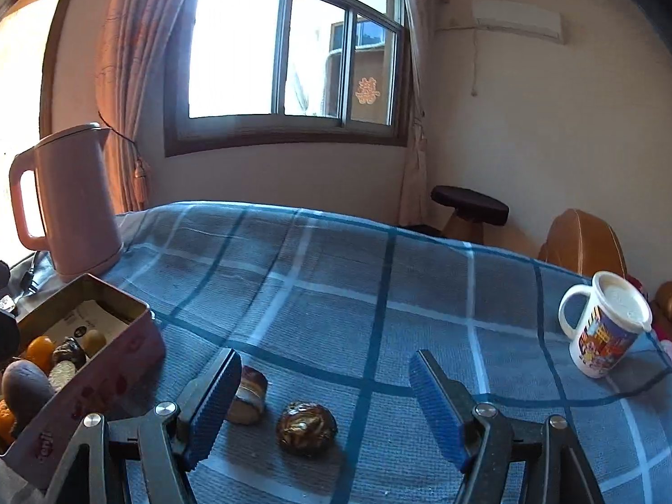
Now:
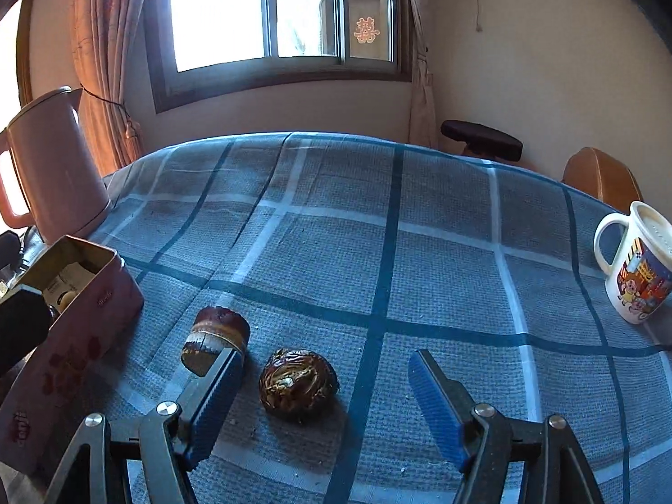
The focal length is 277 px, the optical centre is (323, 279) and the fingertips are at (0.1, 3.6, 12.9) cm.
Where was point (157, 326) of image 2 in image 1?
[181, 374]
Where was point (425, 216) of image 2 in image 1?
[410, 296]
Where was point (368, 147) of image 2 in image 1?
[364, 231]
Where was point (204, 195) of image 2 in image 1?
[218, 259]
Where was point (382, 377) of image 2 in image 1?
[370, 426]
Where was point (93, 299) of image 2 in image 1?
[127, 344]
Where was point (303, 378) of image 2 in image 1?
[313, 423]
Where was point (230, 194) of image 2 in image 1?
[243, 262]
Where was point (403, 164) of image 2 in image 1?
[395, 248]
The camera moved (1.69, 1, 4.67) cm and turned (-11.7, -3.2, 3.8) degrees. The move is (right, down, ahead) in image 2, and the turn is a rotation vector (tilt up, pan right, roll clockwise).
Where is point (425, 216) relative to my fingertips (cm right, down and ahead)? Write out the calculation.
Same point in image 1: (410, 296)
Lens distortion: too large to triangulate
Depth ≈ 23.7 cm
Right of the camera ≈ 9.3 cm
Down from the camera ≈ -5.7 cm
From the fingertips = (right, down, depth) - fingertips = (9.3, -5.7, 23.7) - (0.1, 3.6, 12.9) = (9.2, -9.3, 10.8) cm
Between the fingers? no
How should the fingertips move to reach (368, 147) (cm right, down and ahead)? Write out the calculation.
Same point in image 1: (364, 231)
Lens distortion: too large to triangulate
Depth ≈ 26.8 cm
Right of the camera ≈ 4.7 cm
Down from the camera ≈ -13.9 cm
From the fingertips = (right, down, depth) - fingertips = (4.7, -13.9, 26.8) - (0.1, 3.6, 12.9) = (4.6, -17.5, 13.9) cm
Between the fingers? no
